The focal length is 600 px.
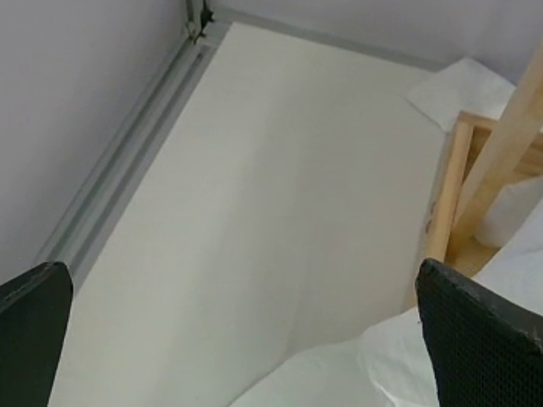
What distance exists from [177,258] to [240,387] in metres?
0.133

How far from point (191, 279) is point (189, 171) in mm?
122

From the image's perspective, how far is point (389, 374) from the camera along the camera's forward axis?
0.331 meters

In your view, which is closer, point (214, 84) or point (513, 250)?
point (513, 250)

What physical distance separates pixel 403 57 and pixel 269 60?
16.0 centimetres

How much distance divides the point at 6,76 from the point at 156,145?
0.202m

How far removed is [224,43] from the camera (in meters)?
0.713

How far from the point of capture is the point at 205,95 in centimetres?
66.3

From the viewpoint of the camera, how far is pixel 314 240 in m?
0.566

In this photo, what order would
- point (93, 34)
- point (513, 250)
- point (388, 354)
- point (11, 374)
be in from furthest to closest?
point (93, 34), point (388, 354), point (513, 250), point (11, 374)

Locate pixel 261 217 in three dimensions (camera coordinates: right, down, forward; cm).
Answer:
(-1.0, 1.3, 57.6)

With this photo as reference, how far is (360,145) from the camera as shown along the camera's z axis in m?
0.632

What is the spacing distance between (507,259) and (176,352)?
32.2 centimetres

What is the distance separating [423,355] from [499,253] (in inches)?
2.87

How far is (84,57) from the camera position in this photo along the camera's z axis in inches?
21.54

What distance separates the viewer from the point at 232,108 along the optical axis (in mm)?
654

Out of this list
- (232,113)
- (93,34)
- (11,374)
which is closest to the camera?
(11,374)

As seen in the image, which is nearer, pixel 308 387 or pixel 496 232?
pixel 308 387

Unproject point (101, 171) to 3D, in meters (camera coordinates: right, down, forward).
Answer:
(-0.180, -0.034, 0.620)

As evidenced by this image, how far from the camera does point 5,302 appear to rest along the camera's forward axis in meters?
0.112

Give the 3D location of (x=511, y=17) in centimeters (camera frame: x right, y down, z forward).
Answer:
(25.5, -19.8, 64.6)

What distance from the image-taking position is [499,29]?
66.1 centimetres

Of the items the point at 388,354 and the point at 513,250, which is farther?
the point at 388,354
